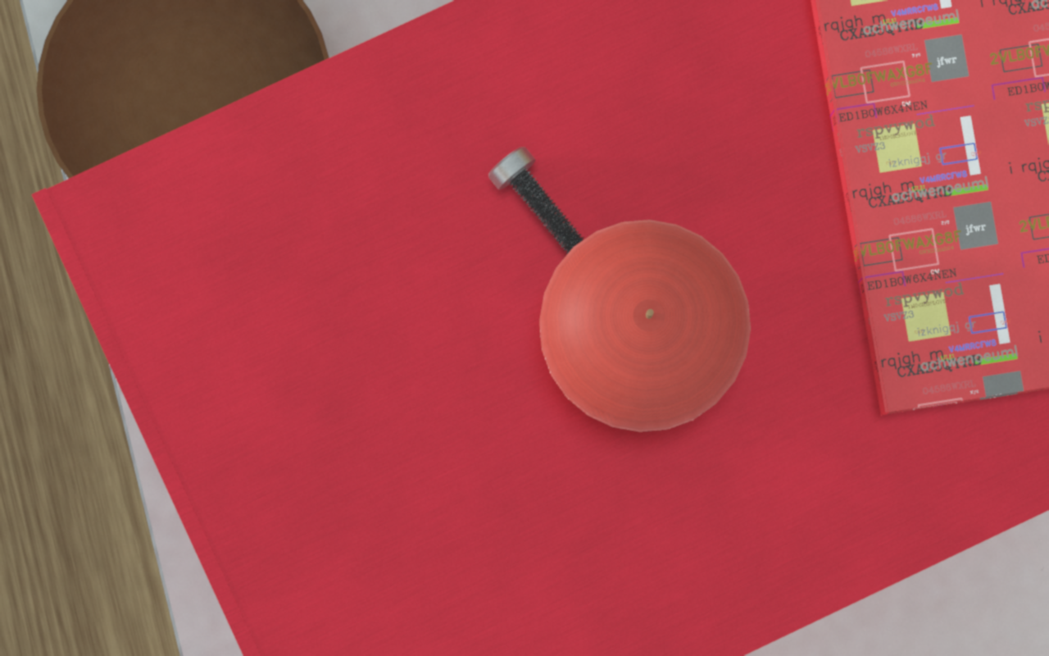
Give an estimate of the distance between the spot at pixel 238,2 and the bolt at 534,196. I need it in inches. Return JSON.
=> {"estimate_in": 24.3}
Can you measure the spot at pixel 508,417 to the spot at pixel 264,47? I need it in inches. Return JSON.
=> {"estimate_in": 24.7}
How far away from the viewer does the bolt at 534,196 sit? I need it in inches. Return JSON.
=> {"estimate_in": 44.9}
Tell me how far it is between the spot at pixel 273,586 and the spot at pixel 313,295. I need it in inches. Return JSON.
=> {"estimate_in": 4.6}
Compute the depth of the spot at pixel 49,120 in camera coordinates. I need it in inches. Return JSON.
=> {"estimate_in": 66.2}
Who is nearer to the camera, the spot at pixel 264,47 or the spot at pixel 273,586? Return JSON.
=> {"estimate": "spot at pixel 273,586"}
Does the spot at pixel 238,2 sit beyond the 160 inches mark from the camera? Return JSON.
=> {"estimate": false}
What's the range from the camera to the spot at pixel 396,300? I need it in inches. Return JSON.
=> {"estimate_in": 45.3}
